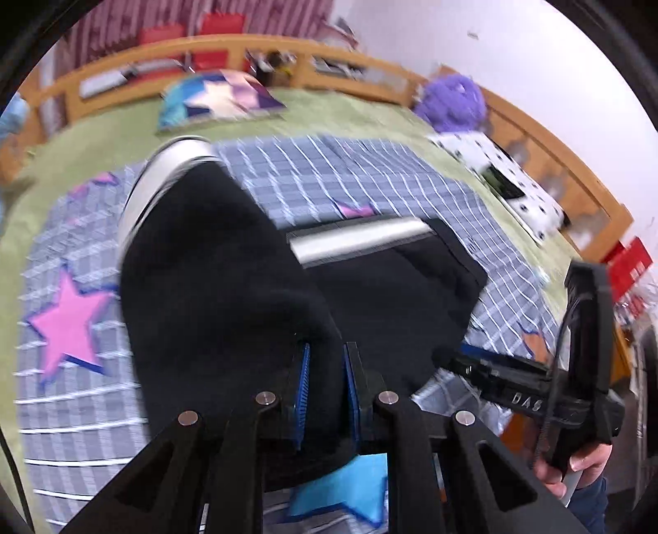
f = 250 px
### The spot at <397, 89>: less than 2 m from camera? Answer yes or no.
yes

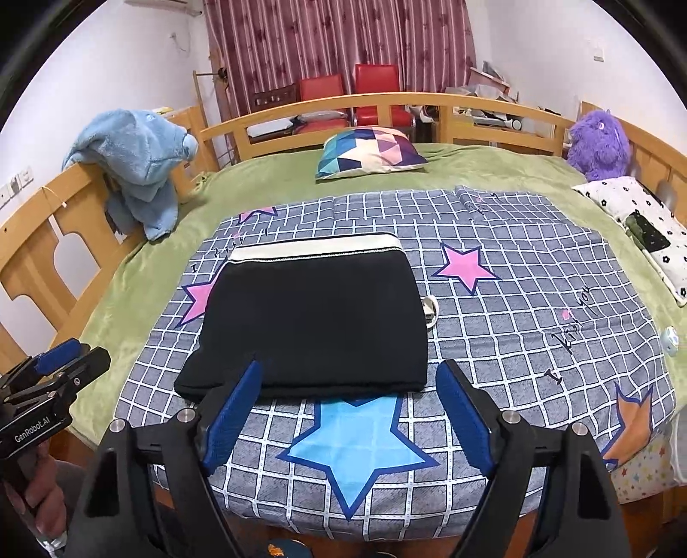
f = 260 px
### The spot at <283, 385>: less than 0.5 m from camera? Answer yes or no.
yes

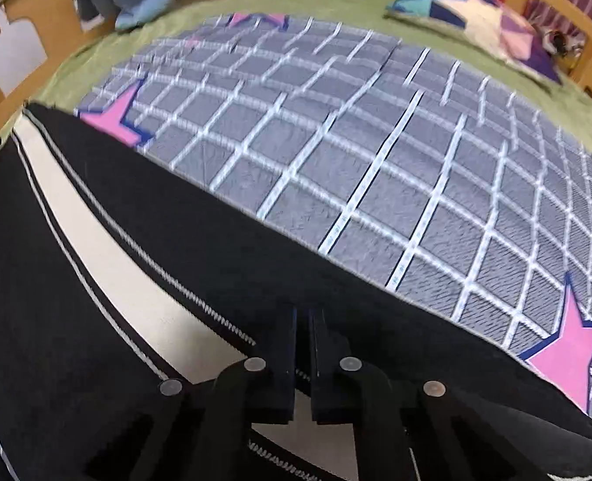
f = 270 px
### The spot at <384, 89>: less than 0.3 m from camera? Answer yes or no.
yes

